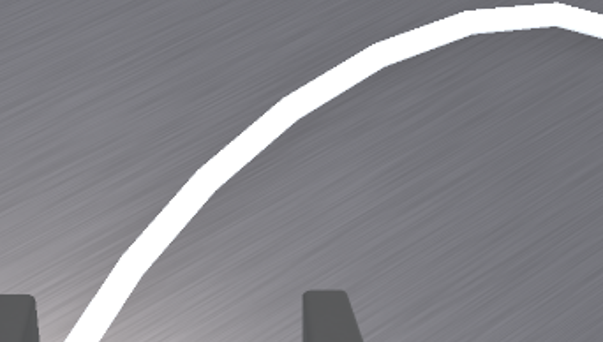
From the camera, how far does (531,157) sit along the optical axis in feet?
0.714

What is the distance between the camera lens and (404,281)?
7.93 inches

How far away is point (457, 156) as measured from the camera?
0.703 ft

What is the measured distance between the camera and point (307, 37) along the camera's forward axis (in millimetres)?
217

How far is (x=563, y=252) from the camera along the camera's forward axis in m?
0.211
